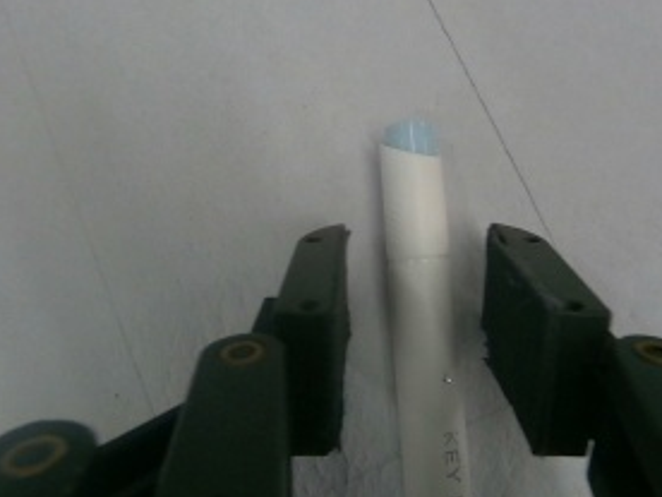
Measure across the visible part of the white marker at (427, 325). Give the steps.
Physical span: about 1.2 cm
Endpoints: (392, 328), (452, 323)
Apparent span = sqrt((452 - 392)^2 + (328 - 323)^2) = 60 px
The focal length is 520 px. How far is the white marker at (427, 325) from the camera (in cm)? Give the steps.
Depth = focal length * physical span / apparent span = 520 * 1.2 / 60 = 10.4 cm
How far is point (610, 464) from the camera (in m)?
0.067
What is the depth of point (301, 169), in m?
0.113
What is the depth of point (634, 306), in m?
0.109
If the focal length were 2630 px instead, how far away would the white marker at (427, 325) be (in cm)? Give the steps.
Depth = focal length * physical span / apparent span = 2630 * 1.2 / 60 = 52.6 cm
